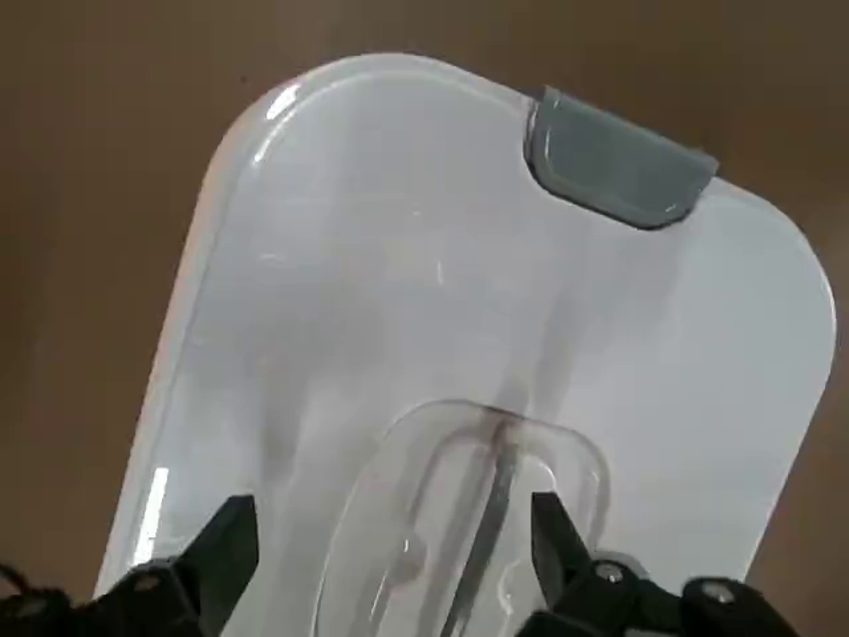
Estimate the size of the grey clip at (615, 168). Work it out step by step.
True size ≈ 6.2 cm
Opposite edges: (529, 131), (695, 202)
Size in the image = sqrt((695 - 529)^2 + (202 - 131)^2) = 181 px
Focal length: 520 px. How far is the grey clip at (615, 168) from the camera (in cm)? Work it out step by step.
Distance from the camera = focal length * true size / size in the image = 520 * 6.2 / 181 = 17.8 cm
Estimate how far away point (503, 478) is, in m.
0.183
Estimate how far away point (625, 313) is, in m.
0.179
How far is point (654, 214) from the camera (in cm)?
17.1
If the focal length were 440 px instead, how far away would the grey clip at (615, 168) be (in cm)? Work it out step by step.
Distance from the camera = focal length * true size / size in the image = 440 * 6.2 / 181 = 15.1 cm
